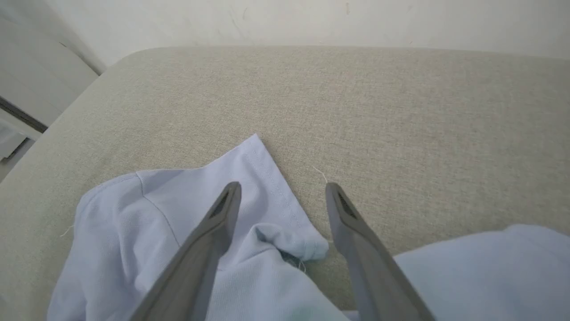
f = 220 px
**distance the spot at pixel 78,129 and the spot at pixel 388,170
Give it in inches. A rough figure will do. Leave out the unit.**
18

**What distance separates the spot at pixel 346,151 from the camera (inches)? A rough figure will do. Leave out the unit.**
8

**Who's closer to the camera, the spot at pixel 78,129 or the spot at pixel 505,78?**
spot at pixel 505,78

